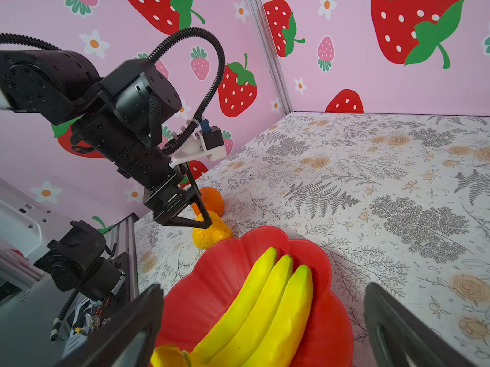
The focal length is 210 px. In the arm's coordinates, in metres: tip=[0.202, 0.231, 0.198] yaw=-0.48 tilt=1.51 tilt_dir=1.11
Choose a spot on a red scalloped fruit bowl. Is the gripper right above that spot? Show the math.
Red scalloped fruit bowl: at (203, 294)
Going straight down, the gripper lands: below the picture
Gap right in the picture: about -0.158 m
Gap up in the picture: about 0.128 m
Picture right, in the arm's axes = (cos(yaw), sin(yaw)) = (cos(-0.48), sin(-0.48)) = (0.887, -0.462)
Picture up, in the arm's axes = (-sin(yaw), cos(yaw)) = (0.462, 0.887)
Move = gap right * picture right + gap up * picture up = -0.158 * (0.887, -0.462) + 0.128 * (0.462, 0.887) = (-0.081, 0.187) m
Target = tip + move = (0.202, 0.231) + (-0.081, 0.187) = (0.121, 0.418) m
Length of the move = sqrt((-0.081)^2 + 0.187^2) = 0.204 m
Lined up (within 0.02 m)? 0.204 >= 0.02, so no
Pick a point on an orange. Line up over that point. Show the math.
Orange: at (213, 200)
Going straight down, the gripper lands: below the picture
Gap right in the picture: about -0.177 m
Gap up in the picture: about 0.329 m
Picture right, in the arm's axes = (cos(yaw), sin(yaw)) = (cos(-0.48), sin(-0.48)) = (0.887, -0.462)
Picture up, in the arm's axes = (-sin(yaw), cos(yaw)) = (0.462, 0.887)
Move = gap right * picture right + gap up * picture up = -0.177 * (0.887, -0.462) + 0.329 * (0.462, 0.887) = (-0.005, 0.374) m
Target = tip + move = (0.202, 0.231) + (-0.005, 0.374) = (0.197, 0.605) m
Length of the move = sqrt((-0.005)^2 + 0.374^2) = 0.374 m
Lined up to begin with (within 0.02 m)? 0.374 >= 0.02, so no
